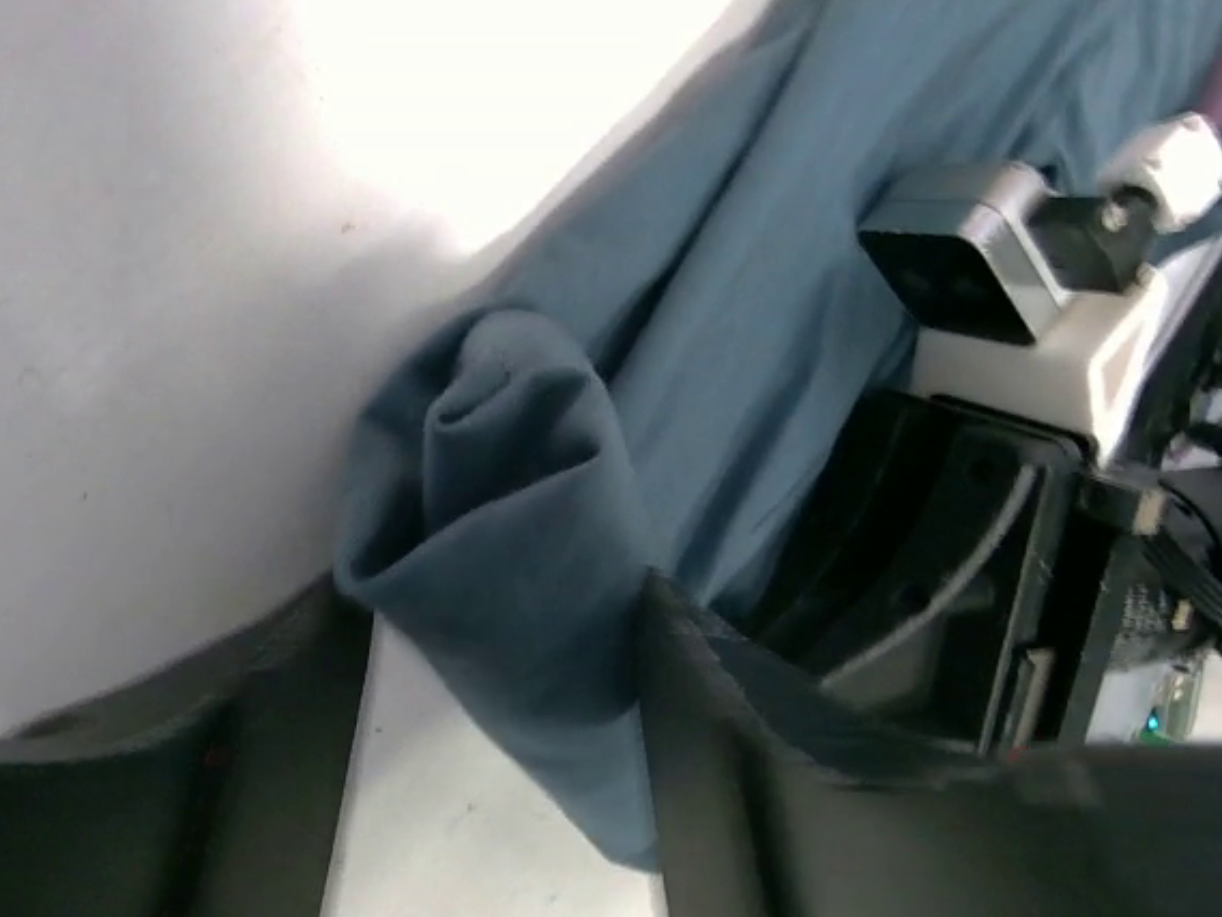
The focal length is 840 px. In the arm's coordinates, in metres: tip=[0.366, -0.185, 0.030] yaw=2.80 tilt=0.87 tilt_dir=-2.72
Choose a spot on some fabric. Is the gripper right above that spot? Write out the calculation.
Fabric: pixel (641, 394)
Going straight down, the gripper lands at: (502, 579)
Offset right in the picture ~ 0.042 m
Offset up in the picture ~ 0.026 m
Picture right, in the arm's axes = (cos(yaw), sin(yaw)) = (cos(2.80), sin(2.80)) = (-0.942, 0.335)
Picture up, in the arm's axes = (-sin(yaw), cos(yaw)) = (-0.335, -0.942)
Move = offset right * picture right + offset up * picture up = 0.042 * (-0.942, 0.335) + 0.026 * (-0.335, -0.942) = (-0.048, -0.010) m
Goal = tip + move = (0.366, -0.185) + (-0.048, -0.010) = (0.318, -0.195) m
Distance to move = sqrt((-0.048)**2 + (-0.010)**2) = 0.049 m
Lined up (within 0.02 m)? 0.049 >= 0.02, so no
